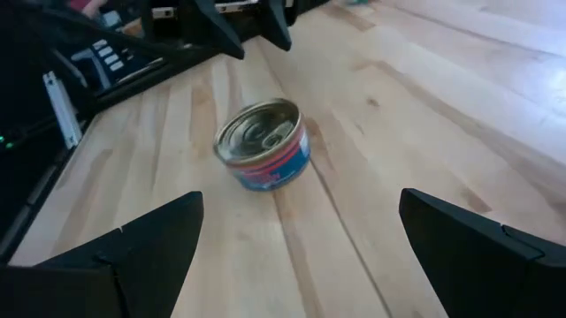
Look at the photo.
Could you estimate how far the small round tuna can is from the camera in cm? Roughly is fine. Reply in plain English.
Somewhere near 24 cm.

Do you need to move left to be aligned with the small round tuna can?
Yes.

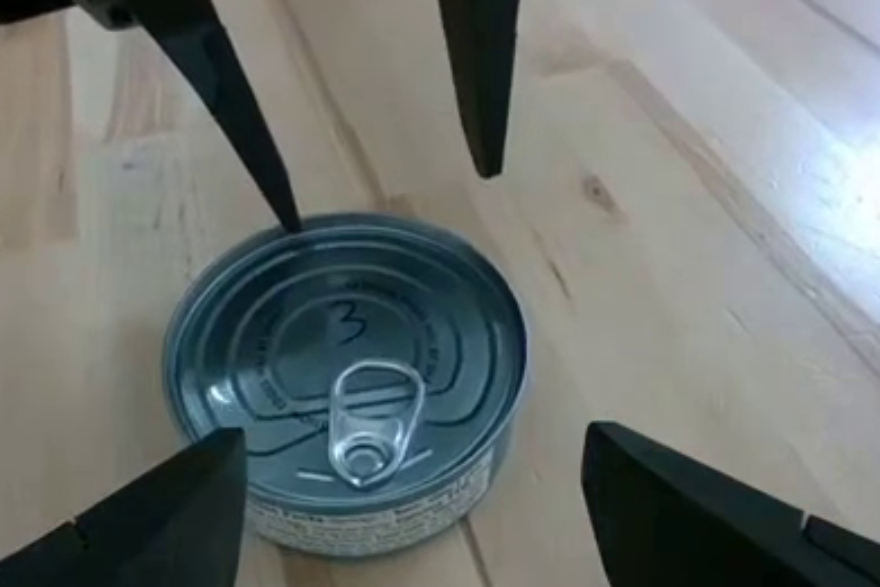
Could you estimate how far the small round tuna can is from the camera in cm? Roughly is fine. Reply in plain English.
Somewhere near 18 cm.

Do you need to move left to be aligned with the small round tuna can?
Yes.

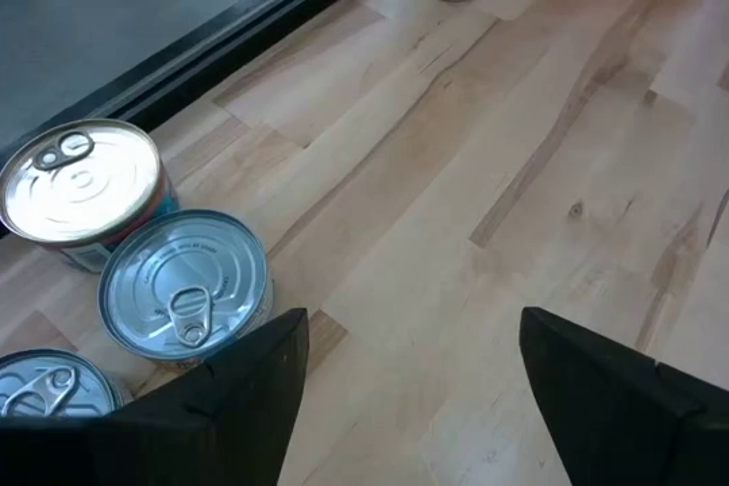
Could you estimate how far the tin can at [186, 297] is from the camera in cm? Roughly is fine. Reply in plain English.
Somewhere near 22 cm.

Do you need to move left to be aligned with the tin can at [186, 297]?
Yes.

